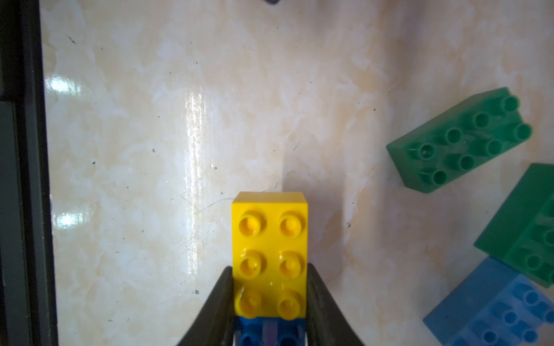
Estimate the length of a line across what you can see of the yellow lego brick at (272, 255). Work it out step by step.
Physical span ~ 3.1 cm
Endpoints: (233, 255), (306, 256)
Span in pixels = sqrt((306 - 233)**2 + (256 - 255)**2) = 73 px
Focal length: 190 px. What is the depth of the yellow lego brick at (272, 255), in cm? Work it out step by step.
Distance from the camera = focal length * physical span / span in pixels = 190 * 3.1 / 73 = 8.1 cm
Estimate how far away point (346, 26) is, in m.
0.13
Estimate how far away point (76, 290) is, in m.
0.15
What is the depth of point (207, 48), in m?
0.13
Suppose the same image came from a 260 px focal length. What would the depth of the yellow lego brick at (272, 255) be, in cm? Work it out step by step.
Distance from the camera = focal length * physical span / span in pixels = 260 * 3.1 / 73 = 11.0 cm
